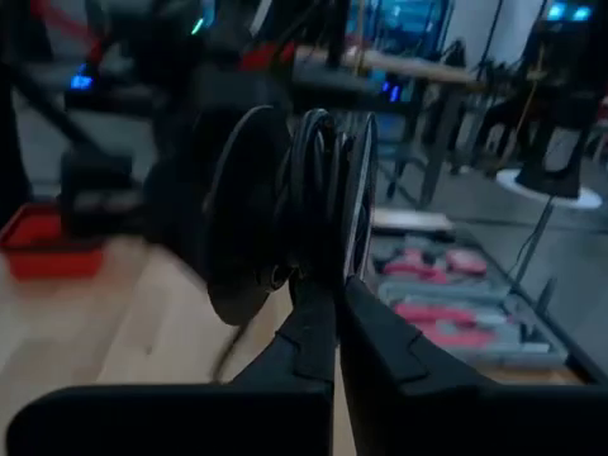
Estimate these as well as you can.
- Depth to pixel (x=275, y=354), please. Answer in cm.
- 6.7 cm
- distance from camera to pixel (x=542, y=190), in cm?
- 163.3 cm
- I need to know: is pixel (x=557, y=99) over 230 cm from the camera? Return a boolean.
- false
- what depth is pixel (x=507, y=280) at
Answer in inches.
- 24.1 in
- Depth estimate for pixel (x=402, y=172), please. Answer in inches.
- 129.1 in
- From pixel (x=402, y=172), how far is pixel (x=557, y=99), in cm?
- 171.1 cm
